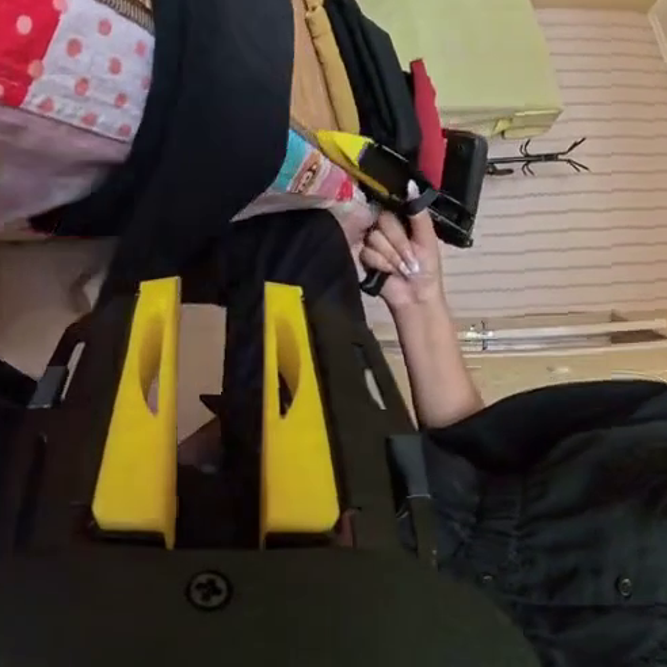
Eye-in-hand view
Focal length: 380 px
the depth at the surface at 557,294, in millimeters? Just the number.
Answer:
2361
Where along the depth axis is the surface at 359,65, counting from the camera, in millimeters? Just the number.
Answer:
501
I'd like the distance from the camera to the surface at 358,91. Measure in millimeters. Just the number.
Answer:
525
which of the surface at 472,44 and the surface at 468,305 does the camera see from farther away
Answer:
surface at 468,305
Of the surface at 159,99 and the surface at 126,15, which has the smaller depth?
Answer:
surface at 126,15
